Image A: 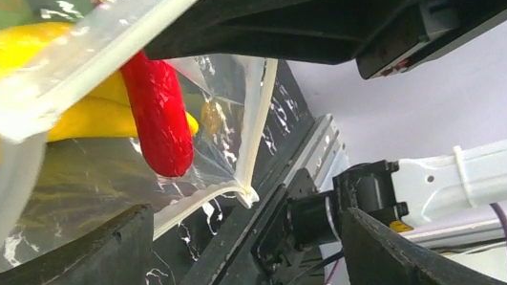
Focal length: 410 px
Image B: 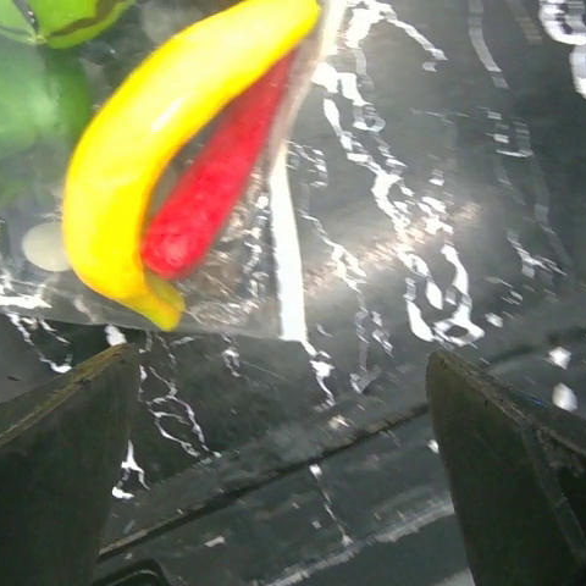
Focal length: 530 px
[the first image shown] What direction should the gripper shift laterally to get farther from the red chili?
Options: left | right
right

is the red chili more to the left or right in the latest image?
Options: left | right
left

